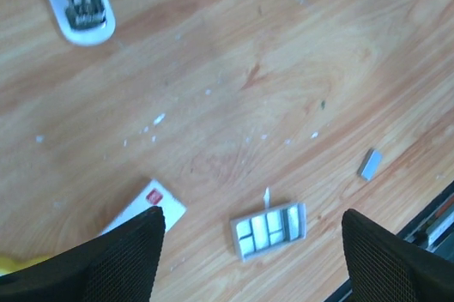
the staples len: 6.0 centimeters.
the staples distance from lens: 28.6 centimeters.
